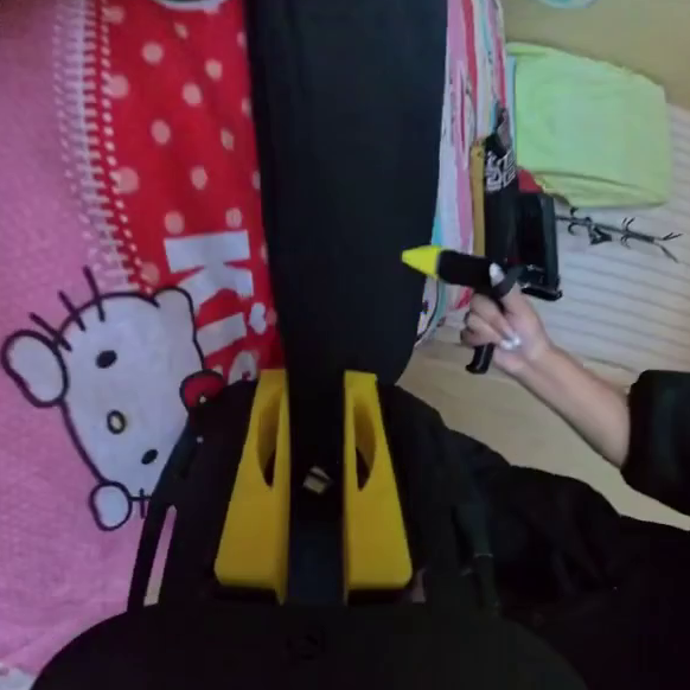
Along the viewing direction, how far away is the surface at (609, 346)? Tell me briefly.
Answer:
Maybe 2274 mm.
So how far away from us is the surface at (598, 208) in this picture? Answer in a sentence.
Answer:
I'd say 1782 mm.
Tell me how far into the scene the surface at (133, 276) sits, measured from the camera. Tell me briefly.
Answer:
Around 89 mm.
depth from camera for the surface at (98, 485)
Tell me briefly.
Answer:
Approximately 84 mm.
